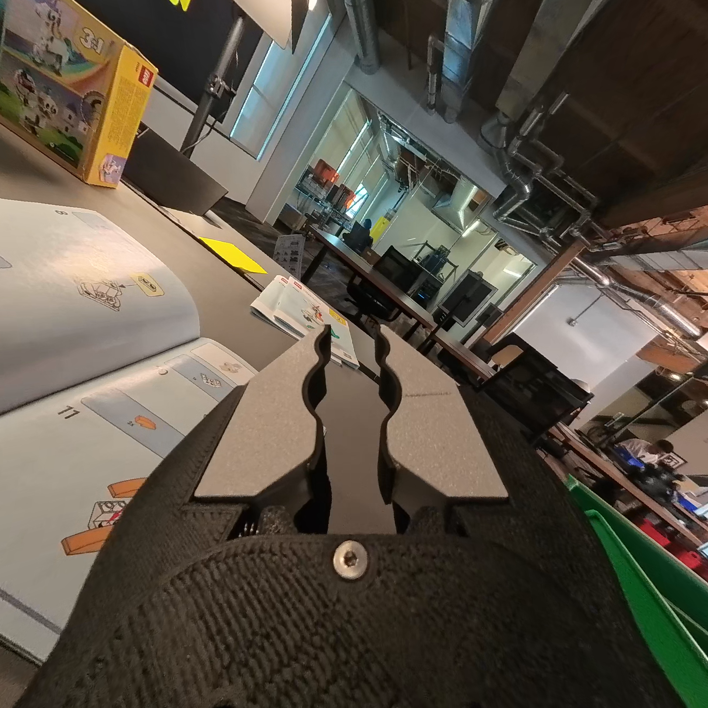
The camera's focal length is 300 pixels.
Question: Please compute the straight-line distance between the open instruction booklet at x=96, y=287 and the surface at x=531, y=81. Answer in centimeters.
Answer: 394.5 centimeters

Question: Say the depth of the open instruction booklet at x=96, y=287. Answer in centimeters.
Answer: 16.9 centimeters

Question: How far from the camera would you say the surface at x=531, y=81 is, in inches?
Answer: 106.6 inches

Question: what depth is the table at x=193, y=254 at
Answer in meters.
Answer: 0.360 meters

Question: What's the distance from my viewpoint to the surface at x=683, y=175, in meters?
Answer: 2.855 meters

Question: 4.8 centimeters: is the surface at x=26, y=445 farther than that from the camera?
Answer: yes

